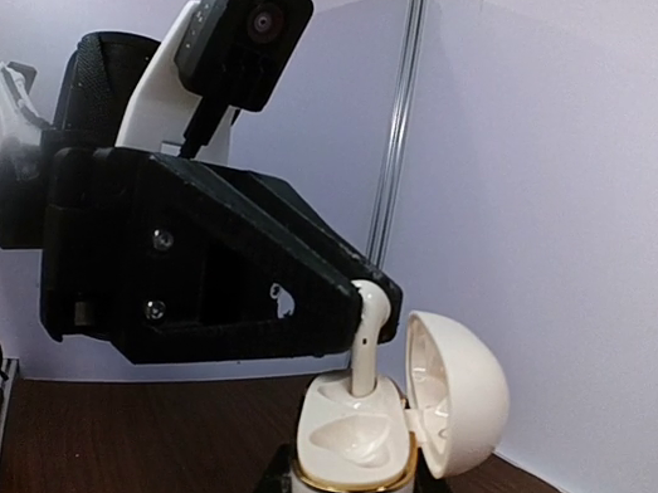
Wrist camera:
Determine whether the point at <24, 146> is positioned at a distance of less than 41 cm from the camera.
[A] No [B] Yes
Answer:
[B]
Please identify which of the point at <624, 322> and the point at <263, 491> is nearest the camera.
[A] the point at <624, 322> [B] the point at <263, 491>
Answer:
[B]
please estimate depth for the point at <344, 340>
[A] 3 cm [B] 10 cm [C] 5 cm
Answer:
[B]
